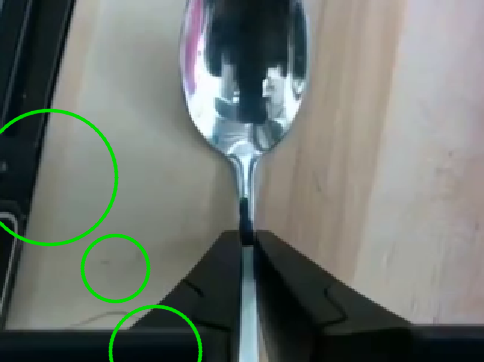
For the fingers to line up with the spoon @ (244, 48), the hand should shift 0.4 cm to the left.
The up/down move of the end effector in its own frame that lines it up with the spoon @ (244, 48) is 5.4 cm up.
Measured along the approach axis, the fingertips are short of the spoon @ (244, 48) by 1.0 cm.
